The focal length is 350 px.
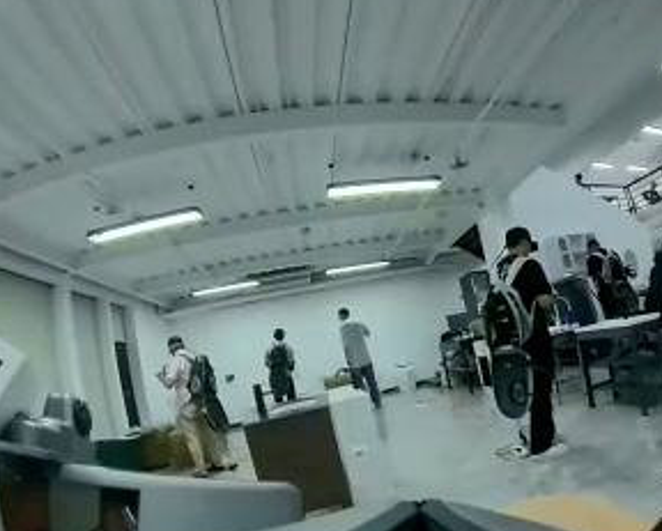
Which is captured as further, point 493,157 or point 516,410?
point 493,157

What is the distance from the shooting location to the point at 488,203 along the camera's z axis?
4.308 metres

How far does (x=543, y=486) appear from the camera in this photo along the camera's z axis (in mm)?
1425

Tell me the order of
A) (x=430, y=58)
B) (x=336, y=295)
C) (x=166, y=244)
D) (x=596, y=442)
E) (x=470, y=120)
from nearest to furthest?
1. (x=596, y=442)
2. (x=430, y=58)
3. (x=470, y=120)
4. (x=166, y=244)
5. (x=336, y=295)

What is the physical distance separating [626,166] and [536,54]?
4290 mm

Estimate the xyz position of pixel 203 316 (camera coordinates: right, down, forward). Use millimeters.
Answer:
(-1984, 730, 5395)

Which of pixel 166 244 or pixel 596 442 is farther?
pixel 166 244

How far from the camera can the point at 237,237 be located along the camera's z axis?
4.760 m

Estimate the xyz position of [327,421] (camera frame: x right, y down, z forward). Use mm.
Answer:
(-43, 803, 1703)

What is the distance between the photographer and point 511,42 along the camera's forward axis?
2.043m

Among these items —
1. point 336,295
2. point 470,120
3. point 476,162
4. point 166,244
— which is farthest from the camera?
point 336,295

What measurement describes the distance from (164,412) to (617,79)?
7169mm

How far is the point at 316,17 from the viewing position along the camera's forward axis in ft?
6.140

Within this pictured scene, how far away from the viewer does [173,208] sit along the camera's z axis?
12.232 ft

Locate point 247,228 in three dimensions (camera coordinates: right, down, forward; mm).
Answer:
(-1023, -455, 4380)

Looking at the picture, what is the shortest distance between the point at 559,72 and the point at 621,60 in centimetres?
49.4

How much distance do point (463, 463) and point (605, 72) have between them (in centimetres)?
329.9

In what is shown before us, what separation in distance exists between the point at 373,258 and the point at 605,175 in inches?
162.56

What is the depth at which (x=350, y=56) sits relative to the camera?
218.8 cm

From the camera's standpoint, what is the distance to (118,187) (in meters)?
3.122

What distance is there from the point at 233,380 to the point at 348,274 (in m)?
2.356

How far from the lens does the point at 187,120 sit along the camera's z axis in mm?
2558
